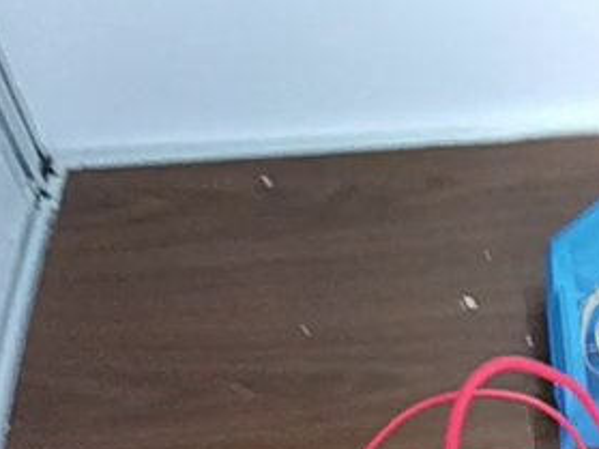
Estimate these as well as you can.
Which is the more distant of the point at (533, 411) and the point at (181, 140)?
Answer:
The point at (181, 140)
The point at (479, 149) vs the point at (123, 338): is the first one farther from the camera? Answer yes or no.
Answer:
Yes
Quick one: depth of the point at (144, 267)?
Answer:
~60.4 centimetres
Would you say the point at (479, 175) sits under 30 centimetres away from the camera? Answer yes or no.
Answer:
No
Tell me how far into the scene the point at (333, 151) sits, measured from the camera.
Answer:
~66.5 centimetres
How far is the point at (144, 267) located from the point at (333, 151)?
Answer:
~20.2 centimetres
